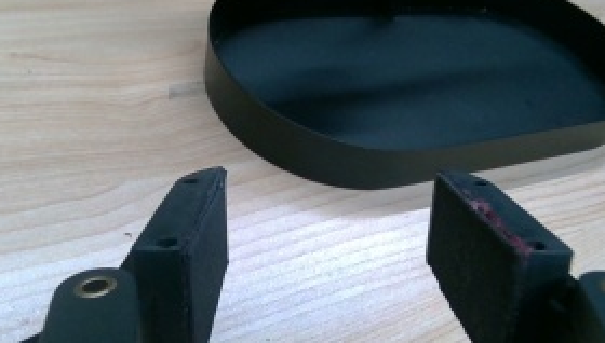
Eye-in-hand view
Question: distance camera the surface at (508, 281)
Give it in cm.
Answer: 7 centimeters

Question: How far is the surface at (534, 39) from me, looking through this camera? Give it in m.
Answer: 0.37 meters

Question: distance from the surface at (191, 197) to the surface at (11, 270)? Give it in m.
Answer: 0.12 meters

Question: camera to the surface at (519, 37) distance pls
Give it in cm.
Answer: 37 centimeters

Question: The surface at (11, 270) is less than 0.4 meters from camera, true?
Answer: yes

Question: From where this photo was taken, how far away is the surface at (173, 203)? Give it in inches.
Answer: 3 inches

